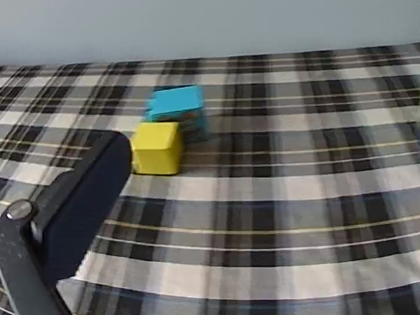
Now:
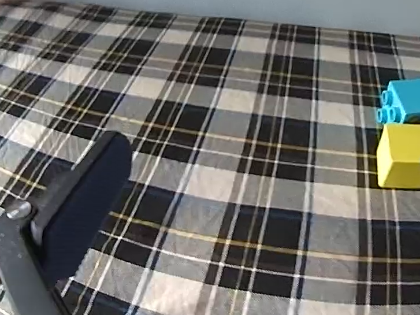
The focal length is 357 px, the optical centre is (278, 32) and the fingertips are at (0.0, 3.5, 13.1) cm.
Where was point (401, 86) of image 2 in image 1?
[162, 95]
